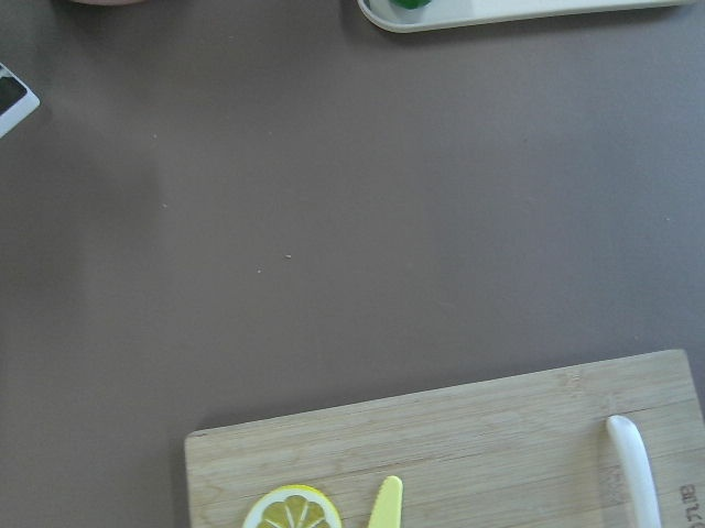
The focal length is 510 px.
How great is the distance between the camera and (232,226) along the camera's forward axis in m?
0.350

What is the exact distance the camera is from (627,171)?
15.37 inches

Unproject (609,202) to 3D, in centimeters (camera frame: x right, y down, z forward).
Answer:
(19.2, -4.8, 38.3)

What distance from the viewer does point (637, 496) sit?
0.996 ft

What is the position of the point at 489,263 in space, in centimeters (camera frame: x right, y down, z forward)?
(9.7, -0.3, 36.3)

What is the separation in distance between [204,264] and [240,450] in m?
0.122

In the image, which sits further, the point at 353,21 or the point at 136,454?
the point at 353,21

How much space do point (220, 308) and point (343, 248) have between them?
91mm

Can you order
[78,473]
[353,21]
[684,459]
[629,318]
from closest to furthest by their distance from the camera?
[78,473] → [684,459] → [629,318] → [353,21]

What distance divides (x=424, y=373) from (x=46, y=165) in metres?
0.291

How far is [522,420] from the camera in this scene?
324 mm

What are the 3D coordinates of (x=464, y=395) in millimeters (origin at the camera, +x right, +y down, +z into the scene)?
(70, 81, 324)

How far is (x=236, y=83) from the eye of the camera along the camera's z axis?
37.4 cm

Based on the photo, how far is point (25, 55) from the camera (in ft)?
1.191

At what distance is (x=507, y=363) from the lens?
0.348 meters

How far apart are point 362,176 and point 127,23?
0.208 metres

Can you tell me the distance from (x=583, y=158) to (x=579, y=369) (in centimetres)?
16.0

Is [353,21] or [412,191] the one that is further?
[353,21]

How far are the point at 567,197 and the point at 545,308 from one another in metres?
0.087

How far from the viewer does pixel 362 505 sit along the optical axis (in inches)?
11.93

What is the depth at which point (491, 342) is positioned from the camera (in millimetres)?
350

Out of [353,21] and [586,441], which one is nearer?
[586,441]

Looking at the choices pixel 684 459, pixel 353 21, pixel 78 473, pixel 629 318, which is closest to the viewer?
pixel 78 473
